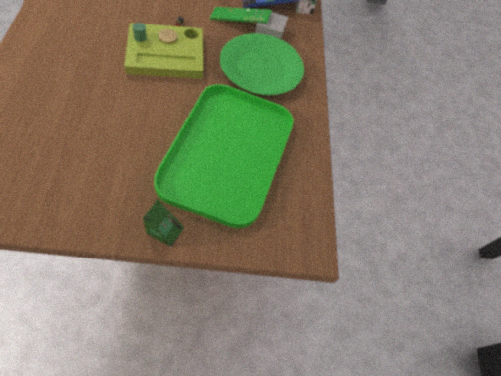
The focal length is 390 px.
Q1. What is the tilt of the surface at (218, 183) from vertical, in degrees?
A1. 90 deg

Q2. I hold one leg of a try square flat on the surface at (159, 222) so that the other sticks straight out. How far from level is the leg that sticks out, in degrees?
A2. 39 deg

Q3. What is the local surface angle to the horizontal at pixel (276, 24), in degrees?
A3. 1 deg

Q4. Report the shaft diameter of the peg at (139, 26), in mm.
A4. 29 mm

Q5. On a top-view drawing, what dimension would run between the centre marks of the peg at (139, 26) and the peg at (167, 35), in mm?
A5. 63 mm

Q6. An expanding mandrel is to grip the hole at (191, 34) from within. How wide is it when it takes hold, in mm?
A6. 35 mm

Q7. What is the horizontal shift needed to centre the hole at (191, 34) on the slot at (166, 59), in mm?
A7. 108 mm

